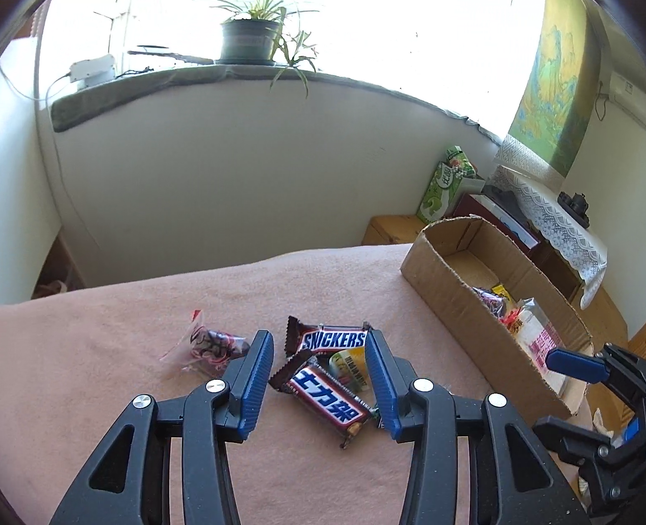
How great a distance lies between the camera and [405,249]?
32.3 centimetres

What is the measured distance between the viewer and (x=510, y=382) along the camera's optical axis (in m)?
0.169

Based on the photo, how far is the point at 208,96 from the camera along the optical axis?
0.404 meters

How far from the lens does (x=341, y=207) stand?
776 mm

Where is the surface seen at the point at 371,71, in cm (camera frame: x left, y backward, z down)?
(-12.4, -50.9, -48.4)

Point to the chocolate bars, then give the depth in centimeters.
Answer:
(324, 394), 15.7 centimeters

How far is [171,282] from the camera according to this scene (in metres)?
0.217

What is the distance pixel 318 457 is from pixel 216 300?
15.6cm

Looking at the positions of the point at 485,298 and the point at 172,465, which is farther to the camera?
the point at 485,298

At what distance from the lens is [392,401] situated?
0.072 metres

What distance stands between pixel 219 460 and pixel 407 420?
0.055 metres

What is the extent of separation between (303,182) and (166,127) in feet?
1.239

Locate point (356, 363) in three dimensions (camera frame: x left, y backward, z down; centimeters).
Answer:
(-2.4, -17.6, 7.4)

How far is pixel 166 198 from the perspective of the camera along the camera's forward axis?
1.675 feet

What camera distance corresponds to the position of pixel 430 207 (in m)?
0.882

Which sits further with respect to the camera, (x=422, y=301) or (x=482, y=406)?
(x=422, y=301)

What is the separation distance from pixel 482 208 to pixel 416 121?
35.2 centimetres

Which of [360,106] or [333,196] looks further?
[333,196]
